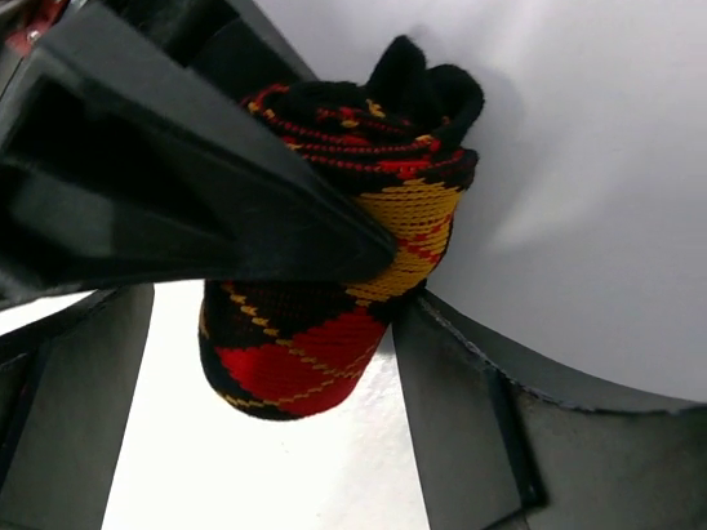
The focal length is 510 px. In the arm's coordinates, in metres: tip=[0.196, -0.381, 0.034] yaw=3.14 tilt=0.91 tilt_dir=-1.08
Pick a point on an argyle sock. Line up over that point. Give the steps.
Argyle sock: at (287, 348)
Going straight down, the gripper lands at: (272, 286)
Gap right in the image: about 0.019 m
Gap up in the image: about -0.008 m
Image right, in the arm's axes = (cos(yaw), sin(yaw)) = (cos(3.14), sin(3.14)) = (-1.000, 0.002)
Image up, in the arm's axes = (-sin(yaw), cos(yaw)) = (-0.002, -1.000)
Move = gap right * image right + gap up * image up = 0.019 * (-1.000, 0.002) + (-0.008) * (-0.002, -1.000) = (-0.019, 0.008) m
New position = tip + move = (0.196, -0.381) + (-0.019, 0.008) = (0.177, -0.373) m
Length of the move = sqrt((-0.019)^2 + 0.008^2) = 0.021 m
Lined up already (within 0.02 m)? 0.021 >= 0.02, so no
